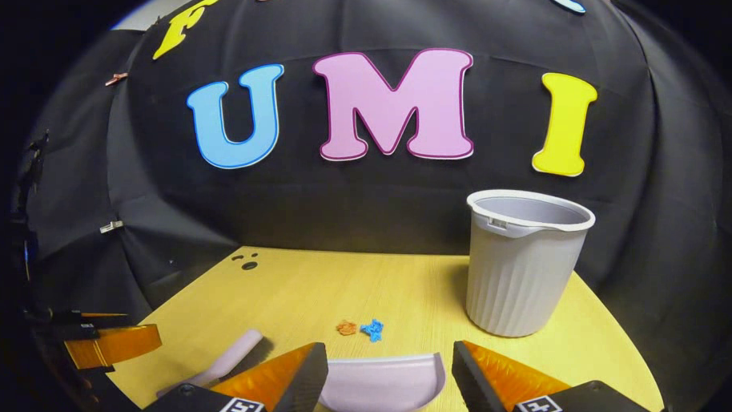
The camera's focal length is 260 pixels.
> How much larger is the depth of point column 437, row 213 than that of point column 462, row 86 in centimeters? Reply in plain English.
Subtracting the depth of point column 462, row 86 from that of point column 437, row 213 gives 15.2 centimetres.
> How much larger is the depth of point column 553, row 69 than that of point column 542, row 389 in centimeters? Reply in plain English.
Subtracting the depth of point column 542, row 389 from that of point column 553, row 69 gives 38.2 centimetres.
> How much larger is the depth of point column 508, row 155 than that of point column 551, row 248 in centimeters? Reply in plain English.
Subtracting the depth of point column 551, row 248 from that of point column 508, row 155 gives 28.0 centimetres.
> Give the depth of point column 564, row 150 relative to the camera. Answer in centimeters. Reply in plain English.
Point column 564, row 150 lies at roughly 51.5 centimetres from the camera.
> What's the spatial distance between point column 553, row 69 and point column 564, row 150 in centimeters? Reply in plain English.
The distance separating point column 553, row 69 and point column 564, row 150 is roughly 26.0 centimetres.
